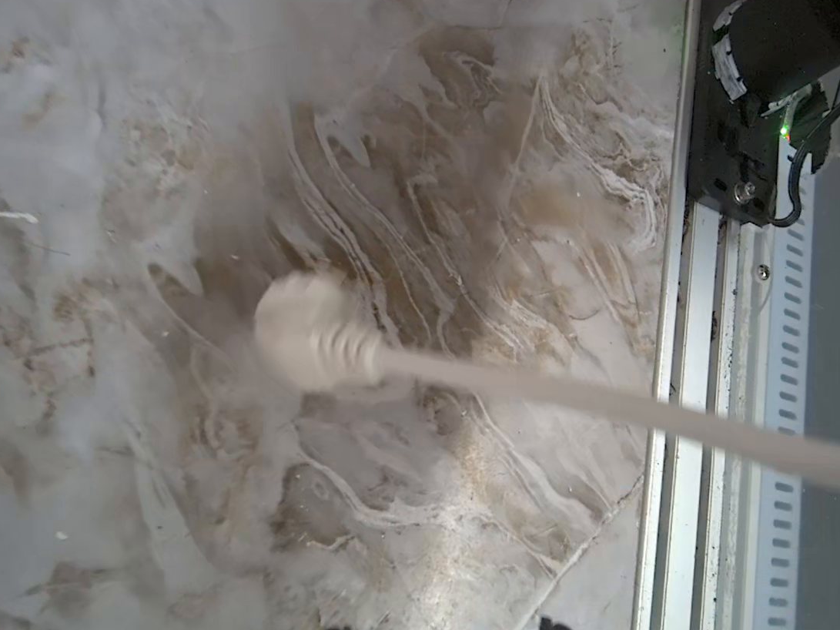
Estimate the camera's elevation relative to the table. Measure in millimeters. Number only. 232
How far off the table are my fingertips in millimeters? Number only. 139
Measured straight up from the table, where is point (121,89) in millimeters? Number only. 0
